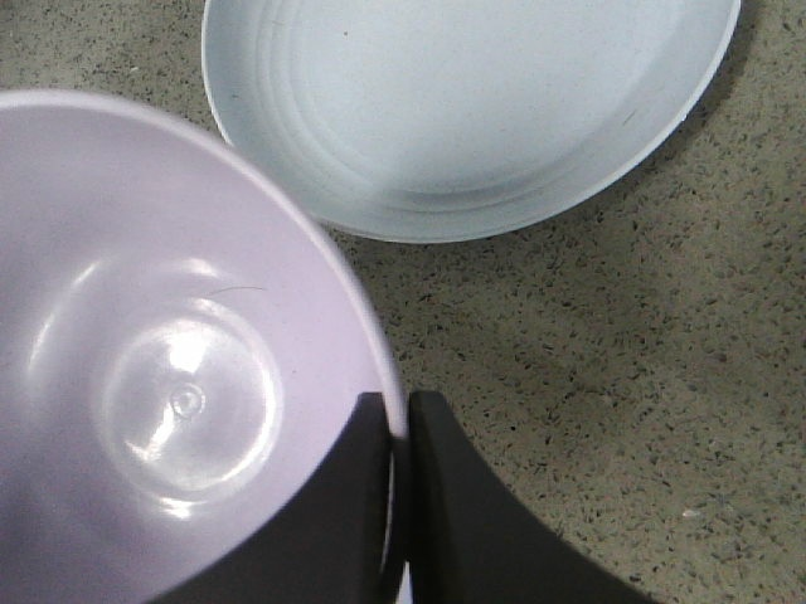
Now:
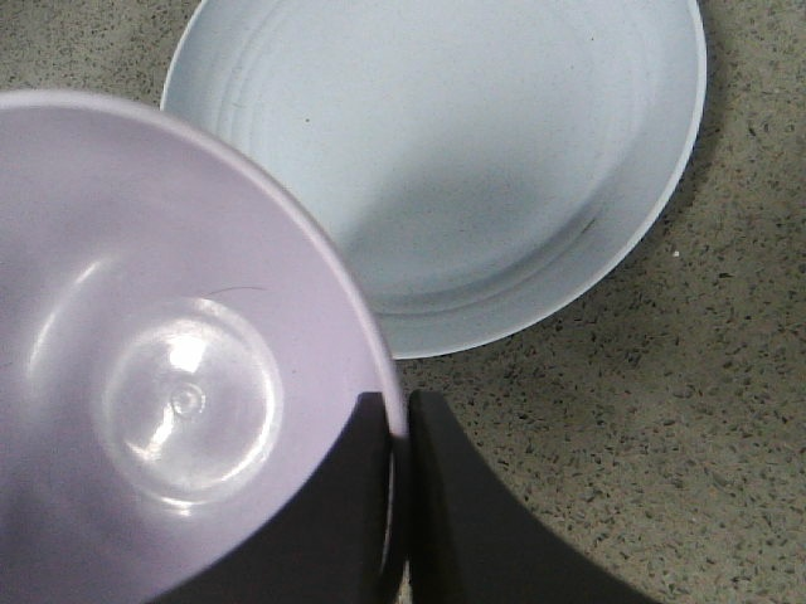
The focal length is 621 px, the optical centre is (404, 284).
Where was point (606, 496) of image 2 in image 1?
[652, 368]
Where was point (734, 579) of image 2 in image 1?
[781, 438]
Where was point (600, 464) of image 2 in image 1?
[645, 340]
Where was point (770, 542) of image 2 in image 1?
out of view
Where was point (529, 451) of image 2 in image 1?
[575, 331]
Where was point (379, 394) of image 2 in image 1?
on the gripper
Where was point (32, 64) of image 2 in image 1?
out of view
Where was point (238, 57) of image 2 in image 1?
out of view
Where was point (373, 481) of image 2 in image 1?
on the gripper
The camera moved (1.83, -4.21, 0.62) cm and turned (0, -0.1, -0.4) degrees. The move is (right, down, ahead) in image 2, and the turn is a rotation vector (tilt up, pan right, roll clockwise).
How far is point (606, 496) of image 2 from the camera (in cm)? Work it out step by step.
Match in image 1: (652, 368)
Lens distortion: small
Without the rotation = (652, 368) rotated by (0, 0.1, 0.4) degrees = (653, 370)
Parallax in y = 370 - 496 = -126 px
Pixels from centre = 370 - 284 = 86 px
Depth = (focal length * move down - pixels from centre * move ahead) / parallax = (621 * (-4.21) - 86 * 0.62) / (-126) = (-2614.41 - 53.32) / (-126) = -2667.73 / (-126) = 21.2 cm
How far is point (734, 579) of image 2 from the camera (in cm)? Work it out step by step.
Match in image 1: (781, 438)
Lens distortion: small
Without the rotation = (781, 438) rotated by (0, 0.1, 0.4) degrees = (781, 441)
Parallax in y = 441 - 579 = -138 px
Pixels from centre = 441 - 284 = 157 px
Depth = (focal length * move down - pixels from centre * move ahead) / parallax = (621 * (-4.21) - 157 * 0.62) / (-138) = (-2614.41 - 97.34) / (-138) = -2711.75 / (-138) = 19.7 cm
